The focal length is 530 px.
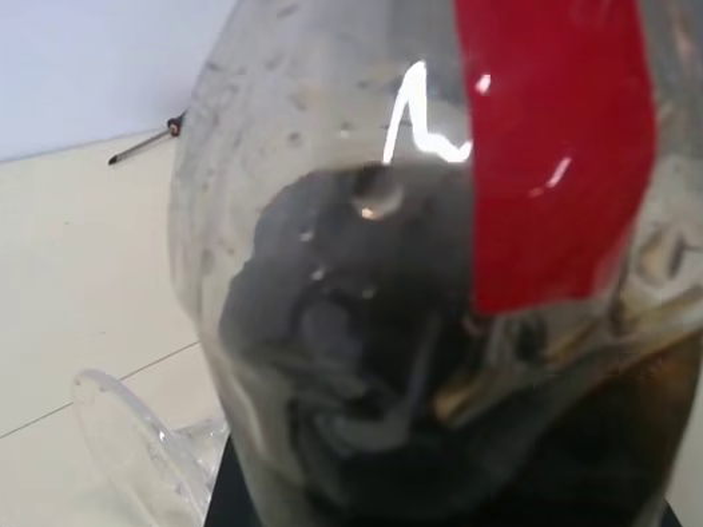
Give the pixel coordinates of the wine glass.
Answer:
(150, 448)

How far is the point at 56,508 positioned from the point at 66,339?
0.329 ft

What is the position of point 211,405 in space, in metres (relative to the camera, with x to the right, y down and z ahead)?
(-0.055, 0.056, 0.208)

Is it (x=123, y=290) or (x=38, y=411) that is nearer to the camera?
(x=38, y=411)

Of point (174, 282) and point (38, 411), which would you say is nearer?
point (38, 411)

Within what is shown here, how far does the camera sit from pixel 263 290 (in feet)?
0.574

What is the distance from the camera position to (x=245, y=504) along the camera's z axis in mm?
63

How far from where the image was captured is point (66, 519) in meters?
0.165

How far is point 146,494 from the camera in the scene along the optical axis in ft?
0.560

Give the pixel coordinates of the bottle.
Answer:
(469,281)

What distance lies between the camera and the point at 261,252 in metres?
0.192

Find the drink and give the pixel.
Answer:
(563, 480)

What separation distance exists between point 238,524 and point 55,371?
20.3cm

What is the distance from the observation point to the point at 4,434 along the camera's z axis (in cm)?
19.7

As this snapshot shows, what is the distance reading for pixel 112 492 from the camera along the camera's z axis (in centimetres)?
17.3

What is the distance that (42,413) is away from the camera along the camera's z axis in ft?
0.675

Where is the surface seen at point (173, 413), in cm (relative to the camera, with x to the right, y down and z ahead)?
(-6.9, 5.8, 20.4)

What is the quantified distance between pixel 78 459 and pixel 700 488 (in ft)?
0.686

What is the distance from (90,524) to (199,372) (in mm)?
75
